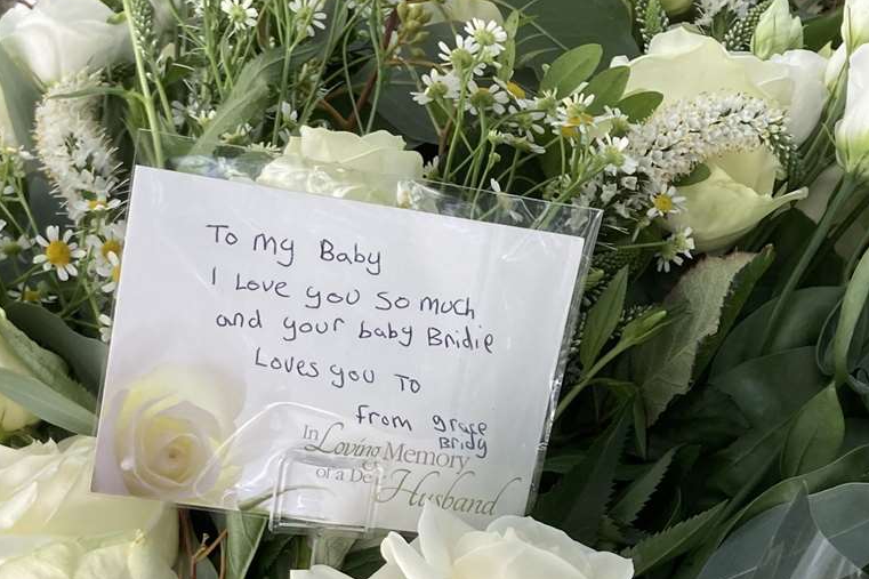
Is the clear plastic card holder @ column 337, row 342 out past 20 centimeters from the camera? Yep
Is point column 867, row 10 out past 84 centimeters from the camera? Nope
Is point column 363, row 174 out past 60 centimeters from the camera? Nope
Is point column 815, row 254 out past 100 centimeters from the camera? Nope
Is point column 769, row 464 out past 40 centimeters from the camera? Yep
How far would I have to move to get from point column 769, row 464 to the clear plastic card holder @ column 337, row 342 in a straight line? About 0.135 meters.
